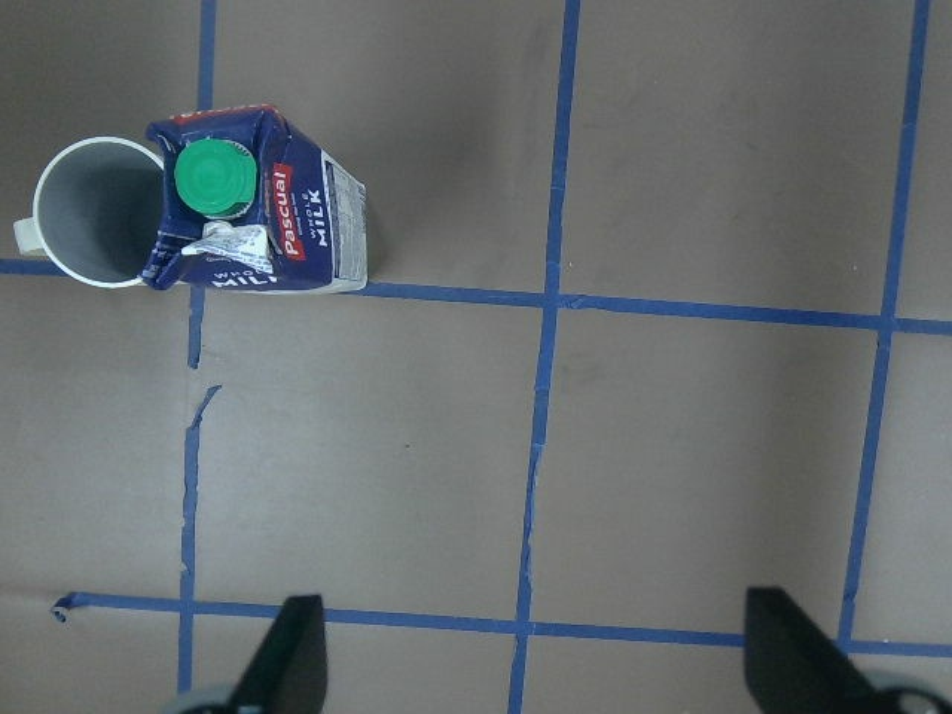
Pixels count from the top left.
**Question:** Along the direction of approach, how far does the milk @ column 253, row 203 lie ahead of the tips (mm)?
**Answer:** 131 mm forward.

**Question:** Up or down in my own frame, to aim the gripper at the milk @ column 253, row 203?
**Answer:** It's up in the gripper's frame.

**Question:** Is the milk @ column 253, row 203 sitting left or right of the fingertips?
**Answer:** My answer: left.

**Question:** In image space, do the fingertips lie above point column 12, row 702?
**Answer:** Yes.

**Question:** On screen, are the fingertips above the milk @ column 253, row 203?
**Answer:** No.

